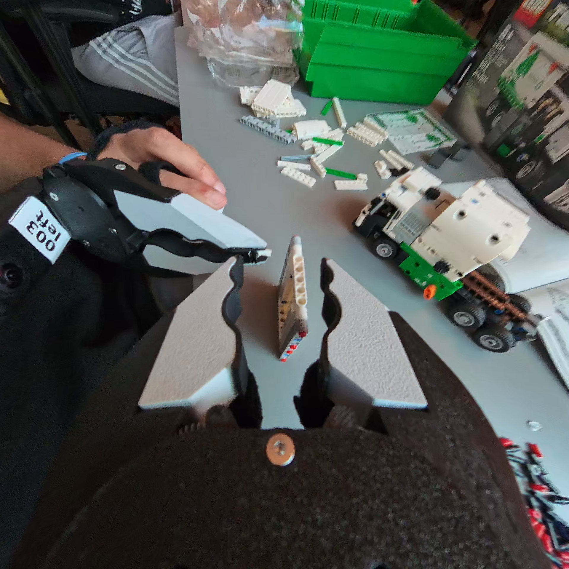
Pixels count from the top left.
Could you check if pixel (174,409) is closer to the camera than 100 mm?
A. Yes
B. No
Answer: A
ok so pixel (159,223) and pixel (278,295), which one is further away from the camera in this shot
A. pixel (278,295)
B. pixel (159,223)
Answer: A
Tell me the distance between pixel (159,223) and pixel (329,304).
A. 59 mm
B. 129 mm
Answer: B
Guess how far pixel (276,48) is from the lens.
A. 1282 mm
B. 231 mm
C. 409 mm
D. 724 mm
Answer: C
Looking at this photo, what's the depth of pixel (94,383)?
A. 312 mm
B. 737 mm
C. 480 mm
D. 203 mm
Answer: D
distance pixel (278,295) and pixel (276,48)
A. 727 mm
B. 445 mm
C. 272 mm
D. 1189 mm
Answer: B
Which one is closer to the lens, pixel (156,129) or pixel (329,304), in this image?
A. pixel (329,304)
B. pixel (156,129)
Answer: A
